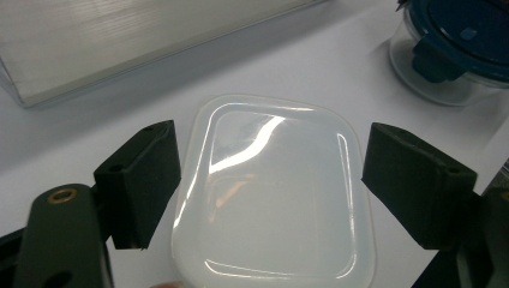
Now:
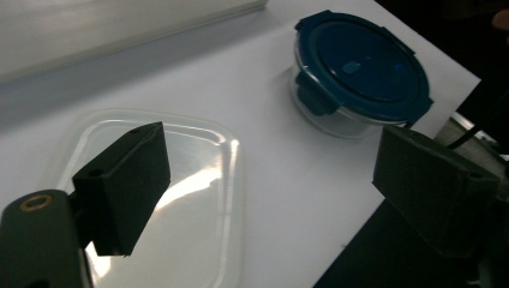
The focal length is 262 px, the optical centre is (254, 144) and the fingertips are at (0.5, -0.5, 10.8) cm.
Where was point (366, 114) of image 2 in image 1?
[495, 77]
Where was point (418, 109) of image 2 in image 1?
out of view
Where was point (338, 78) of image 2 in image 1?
[459, 45]
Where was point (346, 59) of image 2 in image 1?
[461, 26]
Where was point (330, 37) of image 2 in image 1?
[441, 7]
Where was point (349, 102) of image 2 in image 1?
[475, 67]
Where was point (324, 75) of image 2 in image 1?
[445, 42]
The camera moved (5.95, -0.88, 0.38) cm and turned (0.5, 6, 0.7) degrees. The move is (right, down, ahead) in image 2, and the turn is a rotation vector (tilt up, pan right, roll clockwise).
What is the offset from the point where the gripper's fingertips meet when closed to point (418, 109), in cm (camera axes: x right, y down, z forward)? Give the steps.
Match in image 1: out of view, so can't triangulate
Depth by eye ~ 24.9 cm
Right of the camera = (x - centre x) * depth / focal length = (418 - 254) * 24.9 / 262 = 15.6 cm
Down from the camera = (y - centre y) * depth / focal length = (109 - 144) * 24.9 / 262 = -3.3 cm
From the fingertips = (right, down, depth) - fingertips = (15.6, -3.3, 24.9) - (0.5, -0.5, 10.8) = (15.1, -2.8, 14.1) cm
Between the fingers? no
